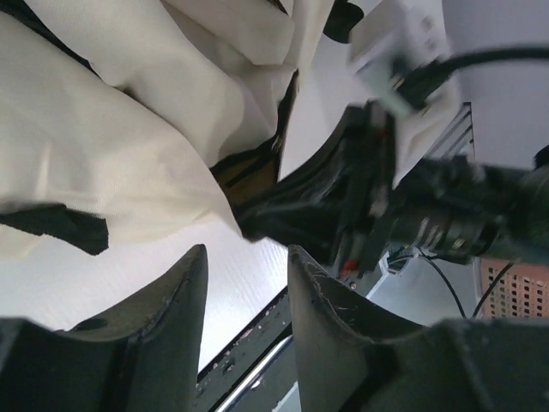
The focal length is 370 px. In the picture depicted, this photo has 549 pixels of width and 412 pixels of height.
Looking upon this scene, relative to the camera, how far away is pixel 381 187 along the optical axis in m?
0.194

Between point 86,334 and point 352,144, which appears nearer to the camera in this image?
point 86,334

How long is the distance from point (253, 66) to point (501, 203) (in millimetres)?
197

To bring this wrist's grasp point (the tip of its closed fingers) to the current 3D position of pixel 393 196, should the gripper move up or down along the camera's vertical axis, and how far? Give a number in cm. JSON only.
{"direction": "up", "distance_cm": 2.4}

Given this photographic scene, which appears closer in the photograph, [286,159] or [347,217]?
[347,217]

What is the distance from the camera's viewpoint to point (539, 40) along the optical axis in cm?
60.1

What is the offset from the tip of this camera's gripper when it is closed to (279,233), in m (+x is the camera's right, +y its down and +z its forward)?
(0.014, 0.002, 0.117)

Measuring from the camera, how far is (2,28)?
181 mm

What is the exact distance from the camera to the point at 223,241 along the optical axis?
368mm

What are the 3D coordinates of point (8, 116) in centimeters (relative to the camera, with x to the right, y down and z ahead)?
(-14.2, -4.8, 18.7)

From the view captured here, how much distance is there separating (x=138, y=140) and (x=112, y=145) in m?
0.017

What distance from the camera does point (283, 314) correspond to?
0.442m

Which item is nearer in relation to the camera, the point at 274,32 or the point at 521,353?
the point at 521,353

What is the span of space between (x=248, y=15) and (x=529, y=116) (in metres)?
0.614

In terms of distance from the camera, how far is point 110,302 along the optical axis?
11.63 inches

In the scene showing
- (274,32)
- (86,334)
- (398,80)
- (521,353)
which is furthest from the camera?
(274,32)

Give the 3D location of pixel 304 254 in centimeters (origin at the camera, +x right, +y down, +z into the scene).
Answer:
(1.0, 1.7, 13.0)

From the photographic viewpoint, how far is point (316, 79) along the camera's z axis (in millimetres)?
428

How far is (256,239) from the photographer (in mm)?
282

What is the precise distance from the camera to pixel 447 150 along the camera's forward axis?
0.676m

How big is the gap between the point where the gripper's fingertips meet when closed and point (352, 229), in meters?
0.089

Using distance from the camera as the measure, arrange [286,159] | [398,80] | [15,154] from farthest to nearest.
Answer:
[286,159], [15,154], [398,80]

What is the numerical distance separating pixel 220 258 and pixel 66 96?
21.2 cm

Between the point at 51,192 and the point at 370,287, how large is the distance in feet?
1.537

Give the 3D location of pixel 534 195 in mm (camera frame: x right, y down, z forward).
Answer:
(118, -5, 174)

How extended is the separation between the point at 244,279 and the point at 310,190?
193 millimetres

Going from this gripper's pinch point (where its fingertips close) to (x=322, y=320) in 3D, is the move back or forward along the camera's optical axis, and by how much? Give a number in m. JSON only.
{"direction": "back", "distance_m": 0.074}
